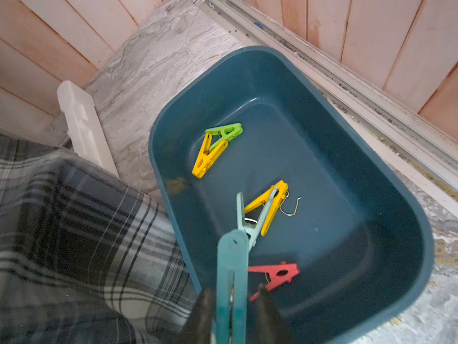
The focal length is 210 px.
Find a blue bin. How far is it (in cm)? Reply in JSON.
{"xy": [425, 249], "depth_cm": 12.5}
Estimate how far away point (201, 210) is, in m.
0.24
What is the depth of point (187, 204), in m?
0.22
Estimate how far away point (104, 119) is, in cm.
37.8
